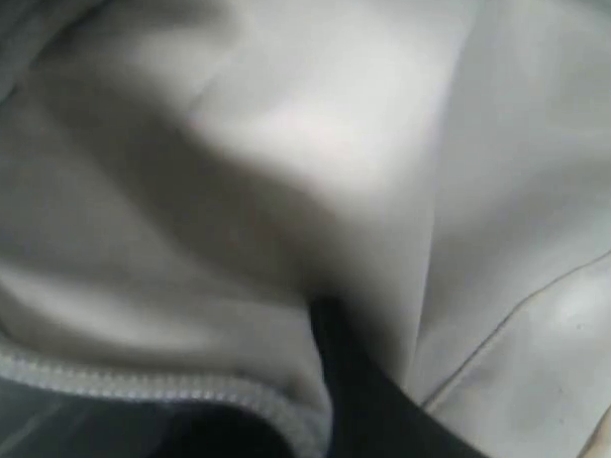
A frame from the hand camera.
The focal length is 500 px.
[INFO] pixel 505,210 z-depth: 14.1 centimetres
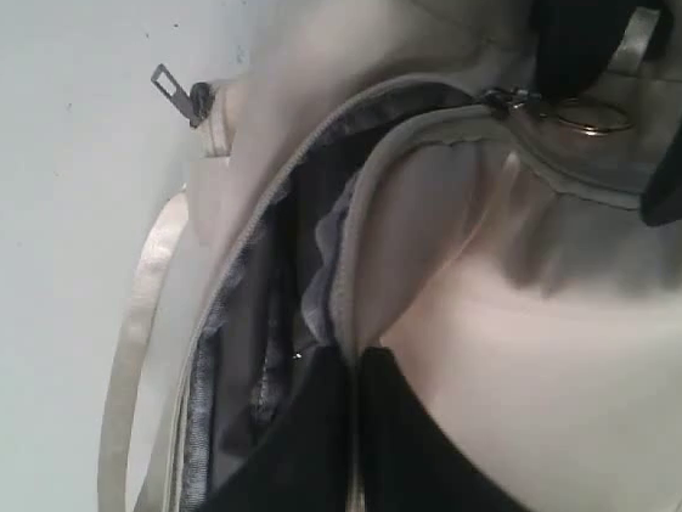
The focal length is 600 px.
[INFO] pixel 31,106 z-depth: 43.5 centimetres
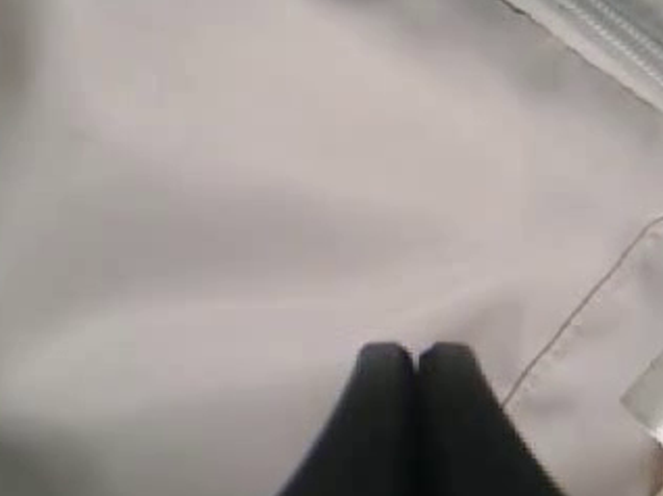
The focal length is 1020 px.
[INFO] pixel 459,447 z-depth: 9.2 centimetres
